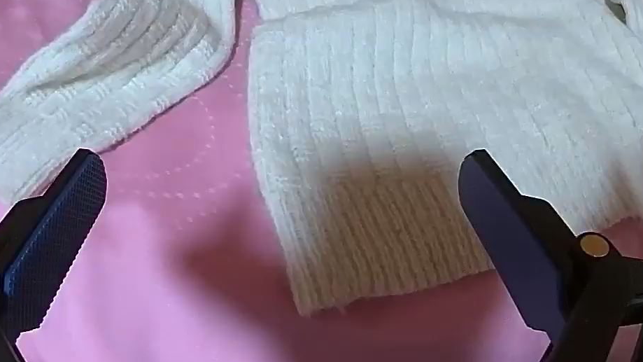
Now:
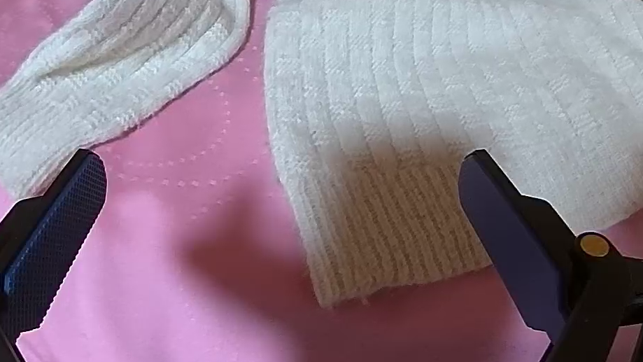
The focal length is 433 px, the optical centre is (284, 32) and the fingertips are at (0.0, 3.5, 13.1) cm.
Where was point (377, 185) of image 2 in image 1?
[355, 200]
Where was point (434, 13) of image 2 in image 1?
[414, 33]
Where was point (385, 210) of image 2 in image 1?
[363, 223]
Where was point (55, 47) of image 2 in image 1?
[46, 60]
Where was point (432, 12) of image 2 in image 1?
[413, 33]
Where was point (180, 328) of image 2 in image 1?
[168, 332]
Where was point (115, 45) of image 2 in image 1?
[104, 60]
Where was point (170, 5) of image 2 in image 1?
[158, 22]
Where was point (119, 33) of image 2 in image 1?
[109, 49]
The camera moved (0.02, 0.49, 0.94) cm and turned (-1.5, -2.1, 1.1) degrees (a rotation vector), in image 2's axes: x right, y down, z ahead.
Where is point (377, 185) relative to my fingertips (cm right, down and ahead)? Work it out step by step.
In image 1: (355, 200)
Lens distortion: small
With the camera's turn undone = (355, 200) rotated by (1.5, 2.1, -1.1) degrees = (374, 187)
Disparity in x = 374 − 377 = -3 px, too small to triangulate
Depth ≈ 21.1 cm
Right of the camera ≈ 4.8 cm
Down from the camera ≈ 7.9 cm
From the fingertips = (right, down, depth) − fingertips = (4.8, 7.9, 21.1) − (0.0, 3.5, 13.1) = (4.8, 4.4, 8.0) cm
If I closed now, would that point be between the fingertips? no
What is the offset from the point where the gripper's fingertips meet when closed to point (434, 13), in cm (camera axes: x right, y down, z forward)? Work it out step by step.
In image 1: (414, 33)
Lens distortion: small
With the camera's turn undone = (414, 33) rotated by (1.5, 2.1, -1.1) degrees = (431, 19)
Disparity in y = 19 − 13 = 6 px, too small to triangulate
Depth ≈ 30.6 cm
Right of the camera ≈ 11.1 cm
Down from the camera ≈ -1.4 cm
From the fingertips = (right, down, depth) − fingertips = (11.1, -1.4, 30.6) − (0.0, 3.5, 13.1) = (11.1, -4.9, 17.5) cm
If I closed now, would that point be between the fingertips? no
